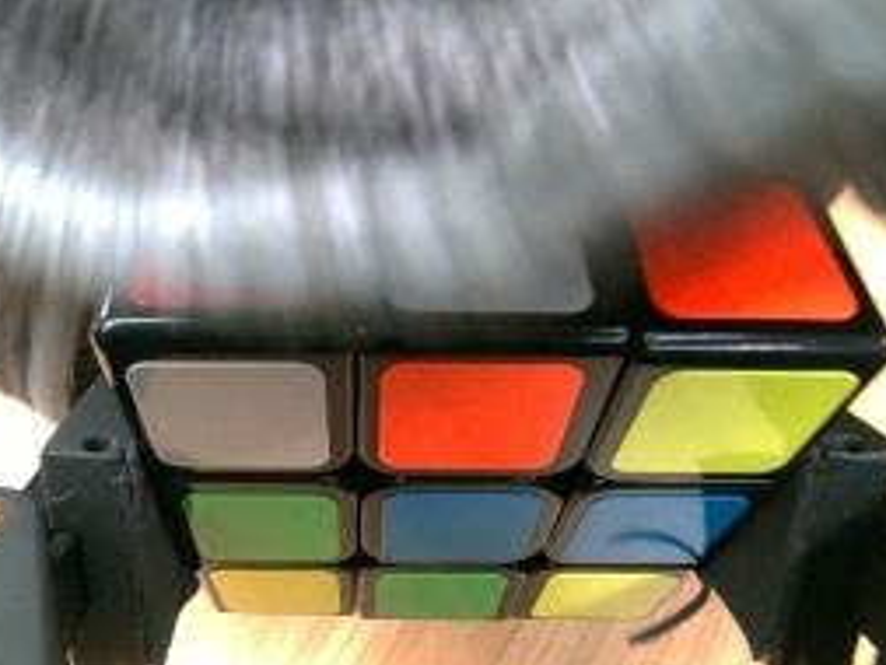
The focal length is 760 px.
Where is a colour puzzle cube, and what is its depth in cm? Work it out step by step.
Location: (579, 481)
Edge pixels: (155, 482), (869, 377)
Span in the image = sqrt((869 - 155)**2 + (482 - 377)**2) = 722 px
Real span ~ 7.1 cm
Depth = focal length * real span / span in the image = 760 * 7.1 / 722 = 7.5 cm
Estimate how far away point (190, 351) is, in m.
0.069
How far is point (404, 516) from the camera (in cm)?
8.7
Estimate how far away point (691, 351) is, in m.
0.065
